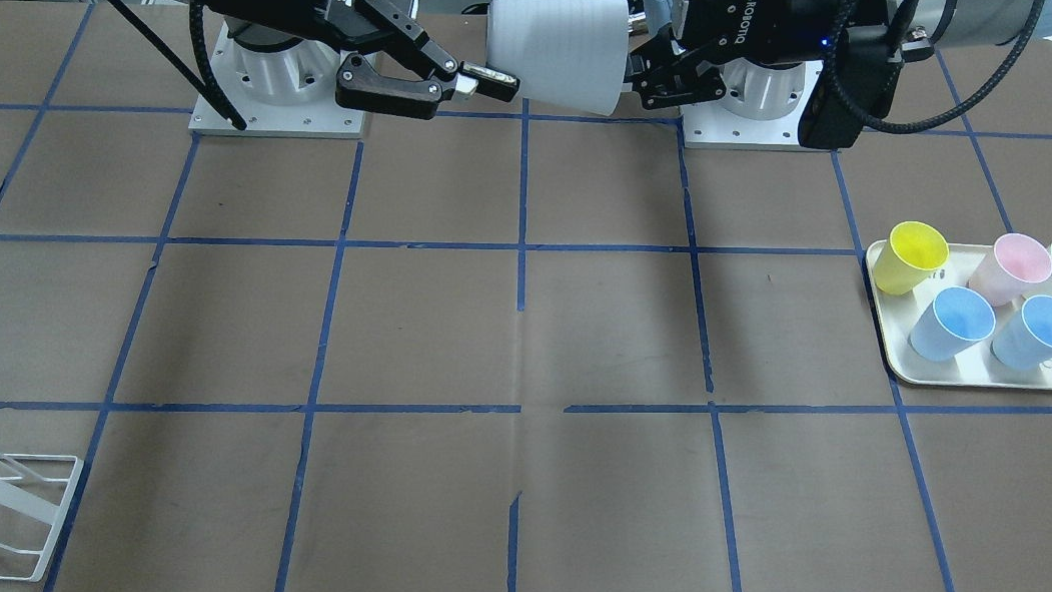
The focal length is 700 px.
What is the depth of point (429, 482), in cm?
80.1
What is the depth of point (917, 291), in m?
0.956
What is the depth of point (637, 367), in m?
0.887
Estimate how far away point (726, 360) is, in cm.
89.9
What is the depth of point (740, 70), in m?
1.060
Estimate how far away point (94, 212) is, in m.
0.959
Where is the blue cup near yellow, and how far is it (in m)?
(957, 317), 0.893 m
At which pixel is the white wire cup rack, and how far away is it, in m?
(49, 490), 0.774 m
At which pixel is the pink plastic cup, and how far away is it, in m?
(1017, 262), 0.937 m
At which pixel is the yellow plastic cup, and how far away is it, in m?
(912, 252), 0.945 m
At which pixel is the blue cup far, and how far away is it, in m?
(1046, 328), 0.888 m
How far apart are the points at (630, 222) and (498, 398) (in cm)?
32.0
